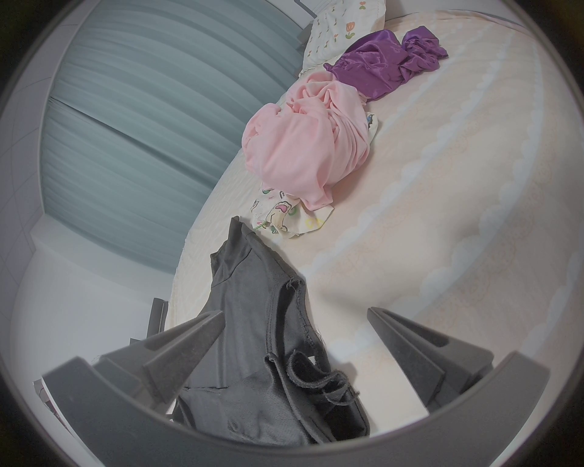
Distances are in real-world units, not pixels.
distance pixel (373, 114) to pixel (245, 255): 28 centimeters.
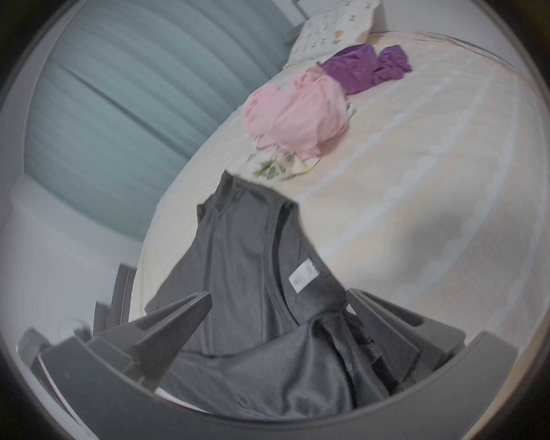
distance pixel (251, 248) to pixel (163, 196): 142 centimeters.
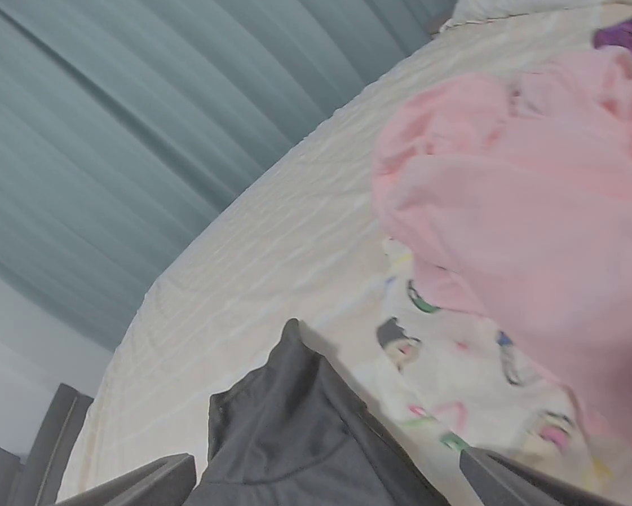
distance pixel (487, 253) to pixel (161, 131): 157 centimeters.
